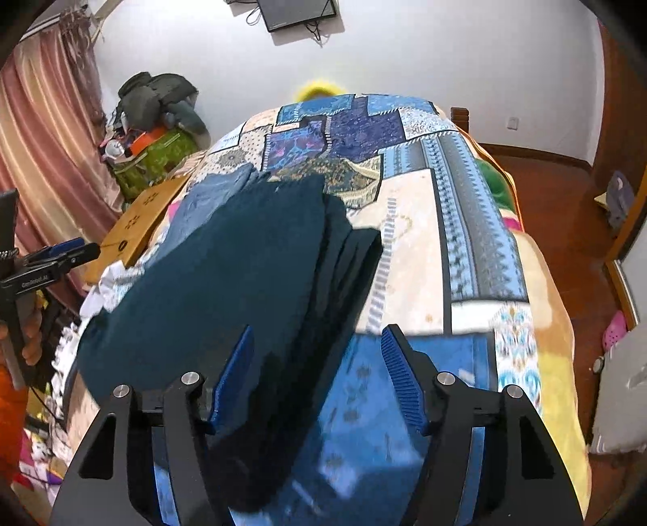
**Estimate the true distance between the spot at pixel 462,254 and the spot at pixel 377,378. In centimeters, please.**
14.7

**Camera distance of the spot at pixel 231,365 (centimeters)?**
8.2

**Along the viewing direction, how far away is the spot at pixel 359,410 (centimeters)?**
15.6

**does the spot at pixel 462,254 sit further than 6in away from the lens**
Yes

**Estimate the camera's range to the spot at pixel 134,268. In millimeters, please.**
461

